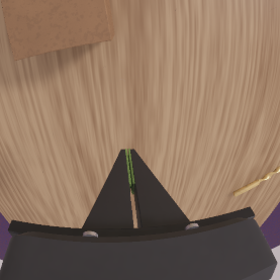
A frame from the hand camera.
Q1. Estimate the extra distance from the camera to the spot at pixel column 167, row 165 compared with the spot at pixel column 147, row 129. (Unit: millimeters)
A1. 44

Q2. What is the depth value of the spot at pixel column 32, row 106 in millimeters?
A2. 234

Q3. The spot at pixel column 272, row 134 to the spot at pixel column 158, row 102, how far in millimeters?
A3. 235

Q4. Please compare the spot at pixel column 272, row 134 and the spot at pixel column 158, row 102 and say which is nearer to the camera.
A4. spot at pixel column 158, row 102

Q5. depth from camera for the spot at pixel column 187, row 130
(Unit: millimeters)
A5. 275

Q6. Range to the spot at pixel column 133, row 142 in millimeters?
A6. 280

